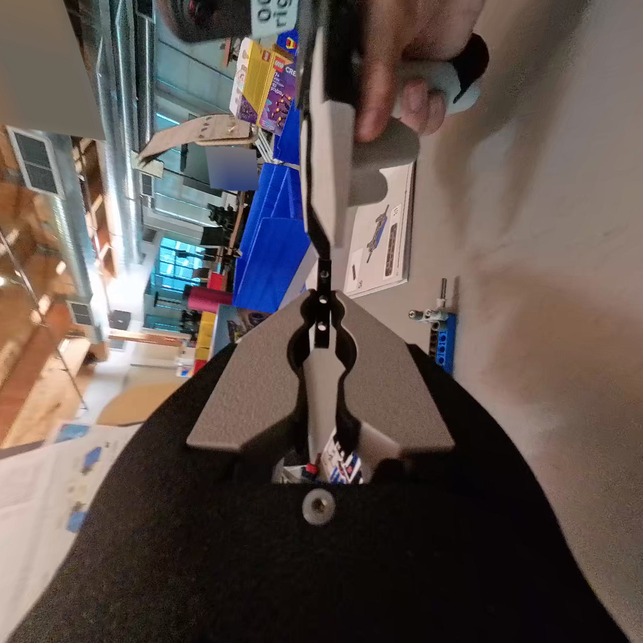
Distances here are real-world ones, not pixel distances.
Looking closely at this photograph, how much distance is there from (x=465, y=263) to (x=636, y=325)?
0.10 meters

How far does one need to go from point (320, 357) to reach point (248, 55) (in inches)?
23.68

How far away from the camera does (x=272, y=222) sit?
465 millimetres

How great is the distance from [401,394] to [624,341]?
0.12 metres

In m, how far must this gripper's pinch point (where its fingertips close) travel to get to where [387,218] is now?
0.19

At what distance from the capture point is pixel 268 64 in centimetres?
54.2

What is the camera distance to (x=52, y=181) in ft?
10.09

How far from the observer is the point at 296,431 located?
7.2 centimetres

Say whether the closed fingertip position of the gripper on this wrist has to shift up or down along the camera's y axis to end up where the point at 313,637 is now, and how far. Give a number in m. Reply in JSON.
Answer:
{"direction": "down", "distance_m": 0.058}

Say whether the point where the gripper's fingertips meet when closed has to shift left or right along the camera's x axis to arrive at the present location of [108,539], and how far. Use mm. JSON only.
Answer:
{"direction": "left", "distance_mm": 39}

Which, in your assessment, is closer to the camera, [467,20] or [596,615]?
[596,615]

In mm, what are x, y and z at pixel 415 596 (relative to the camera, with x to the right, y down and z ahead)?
(14, 41, 40)

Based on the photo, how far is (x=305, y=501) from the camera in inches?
2.00

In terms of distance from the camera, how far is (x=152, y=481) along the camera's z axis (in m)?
0.06

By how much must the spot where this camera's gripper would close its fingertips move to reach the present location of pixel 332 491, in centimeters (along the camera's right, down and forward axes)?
(0.2, 4.7, -10.0)

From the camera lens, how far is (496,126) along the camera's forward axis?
7.69 inches

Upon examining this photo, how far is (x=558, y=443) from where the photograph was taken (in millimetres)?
132

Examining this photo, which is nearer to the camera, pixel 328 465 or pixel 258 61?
pixel 328 465

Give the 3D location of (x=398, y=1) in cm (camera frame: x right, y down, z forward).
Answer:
(3.6, -14.9, 12.6)

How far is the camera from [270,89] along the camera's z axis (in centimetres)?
57.8

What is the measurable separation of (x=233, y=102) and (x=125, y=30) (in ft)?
21.19

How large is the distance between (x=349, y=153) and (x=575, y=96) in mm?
140

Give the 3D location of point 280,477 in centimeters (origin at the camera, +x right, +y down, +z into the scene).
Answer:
(-4.8, 18.3, 31.6)

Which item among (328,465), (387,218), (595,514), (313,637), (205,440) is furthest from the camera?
(328,465)

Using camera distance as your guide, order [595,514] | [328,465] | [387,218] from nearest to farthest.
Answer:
[595,514] < [387,218] < [328,465]

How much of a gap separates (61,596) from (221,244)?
13.586ft
